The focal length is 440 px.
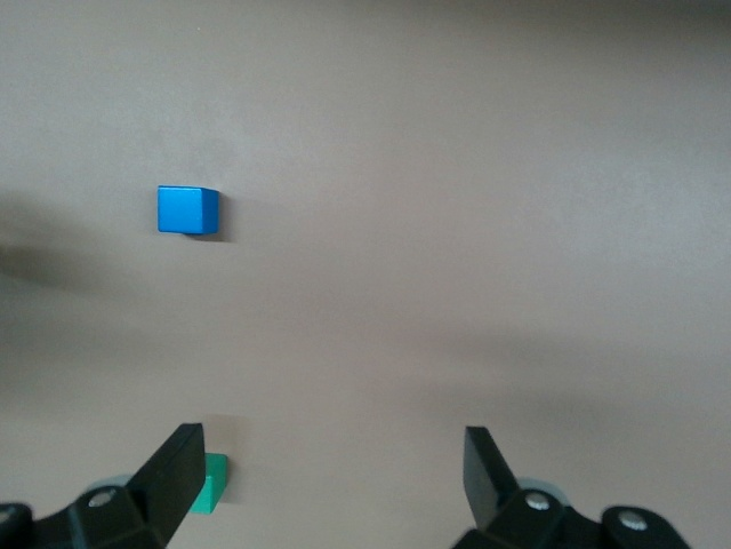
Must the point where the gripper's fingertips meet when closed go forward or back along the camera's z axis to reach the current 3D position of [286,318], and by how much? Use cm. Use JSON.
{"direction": "forward", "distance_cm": 37.6}

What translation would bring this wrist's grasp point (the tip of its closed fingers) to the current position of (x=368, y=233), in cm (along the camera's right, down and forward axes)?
(1.1, -11.0, 36.3)

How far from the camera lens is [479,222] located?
20.65 inches

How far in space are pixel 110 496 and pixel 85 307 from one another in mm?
518

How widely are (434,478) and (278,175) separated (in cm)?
42.6

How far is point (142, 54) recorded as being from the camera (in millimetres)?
502

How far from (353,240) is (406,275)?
0.247ft

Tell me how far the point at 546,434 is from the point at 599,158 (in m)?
0.344

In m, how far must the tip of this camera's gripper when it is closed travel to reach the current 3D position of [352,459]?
0.435

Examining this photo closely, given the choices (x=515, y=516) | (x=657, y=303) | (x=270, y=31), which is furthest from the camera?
(x=657, y=303)

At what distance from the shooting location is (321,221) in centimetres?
52.5

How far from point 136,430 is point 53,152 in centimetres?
35.3

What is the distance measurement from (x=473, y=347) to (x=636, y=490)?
0.951 feet

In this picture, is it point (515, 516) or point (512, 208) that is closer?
point (515, 516)

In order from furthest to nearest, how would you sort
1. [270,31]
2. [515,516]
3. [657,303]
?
[657,303], [270,31], [515,516]

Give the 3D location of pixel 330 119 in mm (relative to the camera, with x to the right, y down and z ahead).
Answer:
(-44, -181, 510)

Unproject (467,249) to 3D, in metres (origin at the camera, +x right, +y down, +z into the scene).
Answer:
(0.119, -0.031, 0.529)

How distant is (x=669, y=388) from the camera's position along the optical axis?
0.549m

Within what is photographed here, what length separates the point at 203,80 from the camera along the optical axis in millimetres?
505

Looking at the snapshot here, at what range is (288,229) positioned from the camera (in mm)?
526

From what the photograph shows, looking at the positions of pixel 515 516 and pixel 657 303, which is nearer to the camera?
pixel 515 516

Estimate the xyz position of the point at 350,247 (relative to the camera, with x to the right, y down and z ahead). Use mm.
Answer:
(-22, -34, 529)

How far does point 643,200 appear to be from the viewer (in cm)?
52.0

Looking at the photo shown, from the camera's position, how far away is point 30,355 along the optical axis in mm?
547

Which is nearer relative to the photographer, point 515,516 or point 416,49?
point 515,516

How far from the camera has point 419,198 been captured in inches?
20.52

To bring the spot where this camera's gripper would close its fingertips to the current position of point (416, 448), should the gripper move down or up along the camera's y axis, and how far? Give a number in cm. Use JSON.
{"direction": "down", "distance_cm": 16.0}
